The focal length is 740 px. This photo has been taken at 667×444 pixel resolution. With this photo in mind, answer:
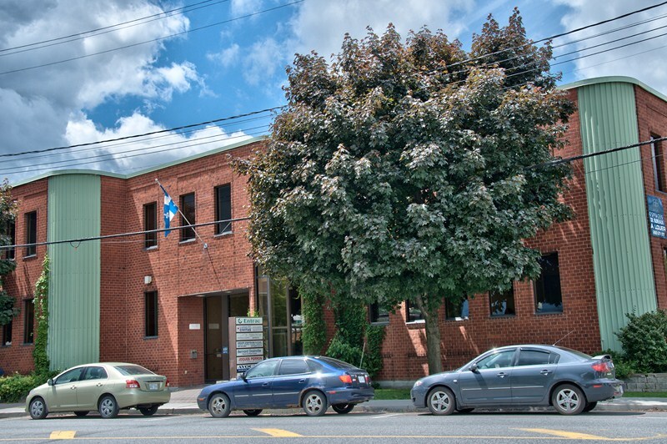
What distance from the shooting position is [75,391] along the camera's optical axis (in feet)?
63.5

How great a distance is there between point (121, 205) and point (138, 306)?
431cm

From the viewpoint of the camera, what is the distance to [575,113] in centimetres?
1994

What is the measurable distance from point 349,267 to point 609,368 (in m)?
5.78

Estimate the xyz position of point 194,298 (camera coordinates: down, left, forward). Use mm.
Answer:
(2910, 5295, 28094)

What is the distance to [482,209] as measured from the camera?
16.0 meters

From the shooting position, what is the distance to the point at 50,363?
2809cm

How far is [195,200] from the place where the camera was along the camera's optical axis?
90.4 feet

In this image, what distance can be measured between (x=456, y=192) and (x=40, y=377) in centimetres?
1843

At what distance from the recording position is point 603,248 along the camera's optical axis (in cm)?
1917

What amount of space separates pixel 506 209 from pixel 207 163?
45.5ft

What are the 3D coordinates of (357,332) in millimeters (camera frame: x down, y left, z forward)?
(3450, -742, 23000)

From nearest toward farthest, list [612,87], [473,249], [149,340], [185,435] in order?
[185,435], [473,249], [612,87], [149,340]

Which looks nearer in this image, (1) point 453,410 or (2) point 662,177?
(1) point 453,410

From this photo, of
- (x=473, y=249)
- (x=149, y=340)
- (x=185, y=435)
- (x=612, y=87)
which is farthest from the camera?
(x=149, y=340)

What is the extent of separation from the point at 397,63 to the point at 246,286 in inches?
423

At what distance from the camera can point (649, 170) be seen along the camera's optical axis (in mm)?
20141

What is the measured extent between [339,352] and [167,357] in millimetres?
8223

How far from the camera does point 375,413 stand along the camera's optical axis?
55.0 ft

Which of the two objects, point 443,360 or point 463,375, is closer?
point 463,375

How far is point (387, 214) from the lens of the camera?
16422 millimetres

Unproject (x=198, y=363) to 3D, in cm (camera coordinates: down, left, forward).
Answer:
(532, 510, 2773)

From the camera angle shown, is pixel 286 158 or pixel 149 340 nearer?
pixel 286 158
